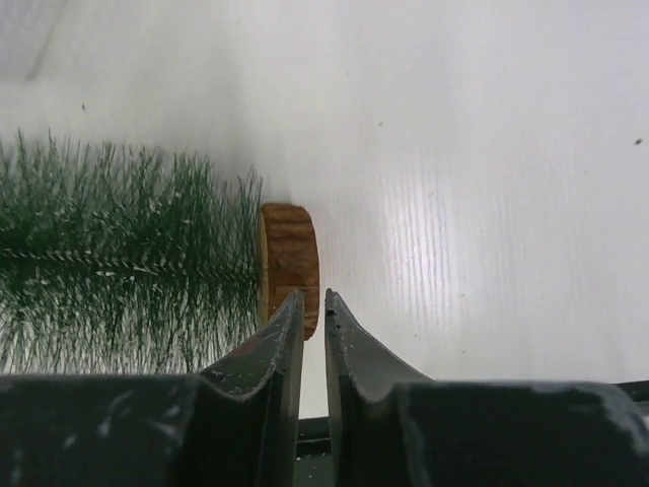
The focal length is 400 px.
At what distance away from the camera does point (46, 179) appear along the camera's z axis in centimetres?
25.6

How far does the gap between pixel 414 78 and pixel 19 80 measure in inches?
10.48

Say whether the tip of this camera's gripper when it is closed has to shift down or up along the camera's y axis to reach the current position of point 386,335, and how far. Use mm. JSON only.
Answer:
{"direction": "down", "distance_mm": 43}

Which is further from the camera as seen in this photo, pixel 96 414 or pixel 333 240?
pixel 333 240

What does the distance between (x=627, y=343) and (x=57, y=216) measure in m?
0.393

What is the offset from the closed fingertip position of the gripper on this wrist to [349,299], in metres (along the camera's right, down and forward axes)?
(0.021, 0.017, 0.130)

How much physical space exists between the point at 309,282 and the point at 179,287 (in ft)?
0.318

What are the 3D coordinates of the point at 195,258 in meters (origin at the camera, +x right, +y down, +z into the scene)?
(-0.081, 0.007, 0.250)

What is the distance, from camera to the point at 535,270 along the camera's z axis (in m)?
0.277

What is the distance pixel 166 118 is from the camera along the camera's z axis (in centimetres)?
26.8

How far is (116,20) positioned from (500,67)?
0.259m

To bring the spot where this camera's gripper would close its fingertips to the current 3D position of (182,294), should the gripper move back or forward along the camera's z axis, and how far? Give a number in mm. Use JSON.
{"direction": "forward", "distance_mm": 101}

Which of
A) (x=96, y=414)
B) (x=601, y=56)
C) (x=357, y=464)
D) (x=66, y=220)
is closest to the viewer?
(x=96, y=414)

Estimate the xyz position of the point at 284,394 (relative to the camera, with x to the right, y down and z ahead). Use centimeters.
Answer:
(-0.7, 2.6, 7.1)

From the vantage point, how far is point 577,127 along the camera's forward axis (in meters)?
0.267

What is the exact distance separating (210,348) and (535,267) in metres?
0.229

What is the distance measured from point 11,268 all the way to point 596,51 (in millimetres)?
394

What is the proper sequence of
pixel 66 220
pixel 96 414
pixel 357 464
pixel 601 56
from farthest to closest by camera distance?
pixel 601 56 → pixel 66 220 → pixel 357 464 → pixel 96 414

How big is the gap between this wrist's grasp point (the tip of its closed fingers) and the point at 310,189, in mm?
137

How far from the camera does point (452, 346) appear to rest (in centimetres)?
28.2

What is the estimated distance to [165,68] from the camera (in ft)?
0.869

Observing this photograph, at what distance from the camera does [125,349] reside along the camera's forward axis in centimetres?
25.1

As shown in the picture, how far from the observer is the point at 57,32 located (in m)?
0.263

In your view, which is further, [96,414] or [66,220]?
[66,220]

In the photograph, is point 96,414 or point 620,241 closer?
point 96,414

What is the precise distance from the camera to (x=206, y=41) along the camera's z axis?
26.3 cm

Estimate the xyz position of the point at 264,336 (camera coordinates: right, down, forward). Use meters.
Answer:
(-0.015, 0.022, 0.099)
